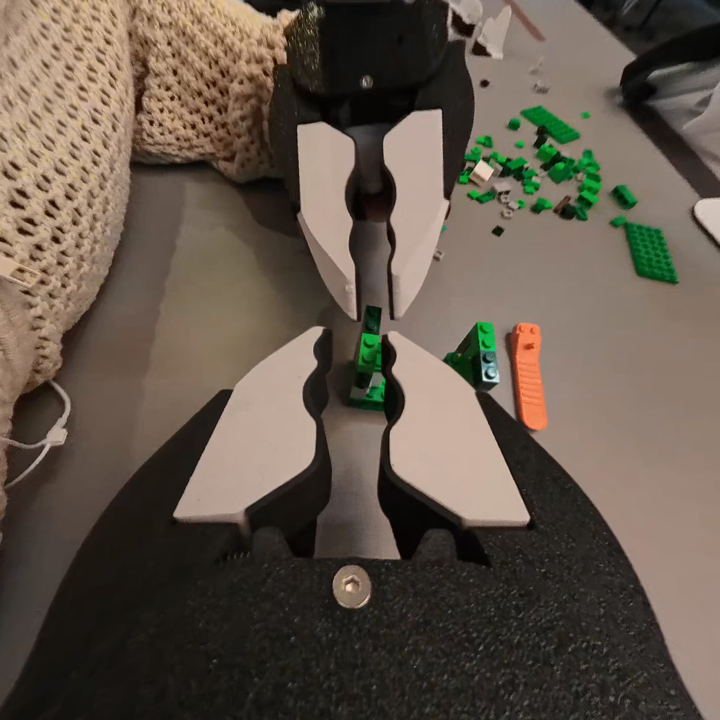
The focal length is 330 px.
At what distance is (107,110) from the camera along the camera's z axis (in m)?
0.183

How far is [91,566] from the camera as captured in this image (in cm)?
5.4

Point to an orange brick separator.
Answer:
(526, 378)

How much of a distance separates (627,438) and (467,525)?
20.7 cm

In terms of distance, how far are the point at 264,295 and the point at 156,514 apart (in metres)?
0.180

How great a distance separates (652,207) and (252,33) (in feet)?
1.239

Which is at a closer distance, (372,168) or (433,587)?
(433,587)

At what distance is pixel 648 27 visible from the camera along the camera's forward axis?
265.7 centimetres

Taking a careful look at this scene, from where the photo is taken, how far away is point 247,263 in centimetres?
23.5

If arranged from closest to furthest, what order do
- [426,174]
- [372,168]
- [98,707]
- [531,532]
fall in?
[98,707] < [531,532] < [426,174] < [372,168]

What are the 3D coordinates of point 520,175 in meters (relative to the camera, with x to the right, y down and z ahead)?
(0.152, -0.177, 0.318)

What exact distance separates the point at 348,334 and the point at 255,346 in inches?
2.37

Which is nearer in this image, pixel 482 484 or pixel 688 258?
pixel 482 484

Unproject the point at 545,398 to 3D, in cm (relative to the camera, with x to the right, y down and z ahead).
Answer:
(11.9, 2.4, 21.4)

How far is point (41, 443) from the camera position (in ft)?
0.513

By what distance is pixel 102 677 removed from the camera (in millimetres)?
40

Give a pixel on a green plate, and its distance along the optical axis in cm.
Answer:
(651, 250), 28.7 cm

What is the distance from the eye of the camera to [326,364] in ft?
0.413

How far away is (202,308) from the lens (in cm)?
21.4
